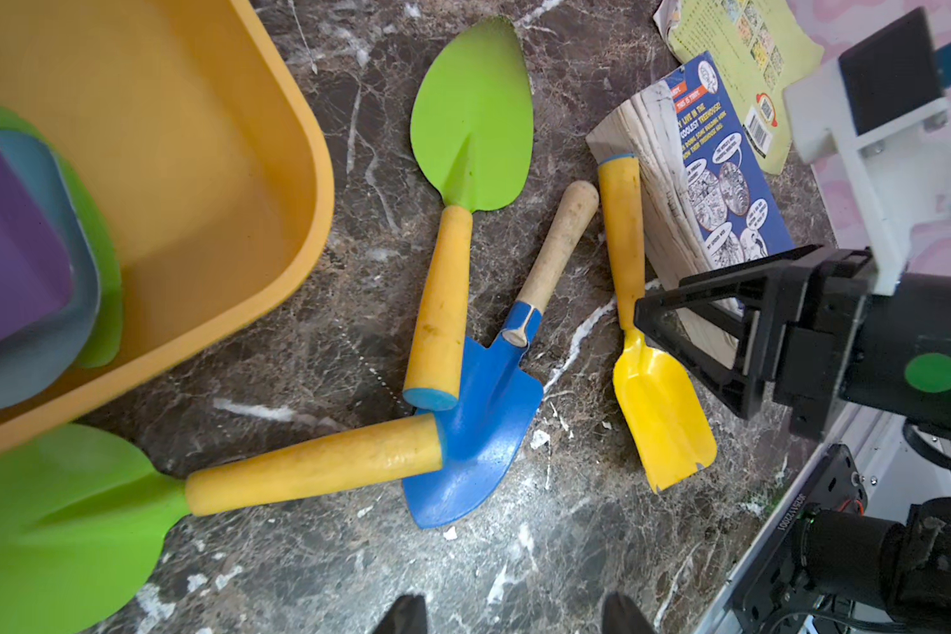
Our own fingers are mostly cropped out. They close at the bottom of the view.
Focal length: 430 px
How far does the arm still need to advance before the fingertips are even with the pale green blade near x=470, y=126? A rough figure will do. 213 millimetres
Sideways move to line up with the pale green blade near x=470, y=126, please. A rough figure will do. left by 24 millimetres
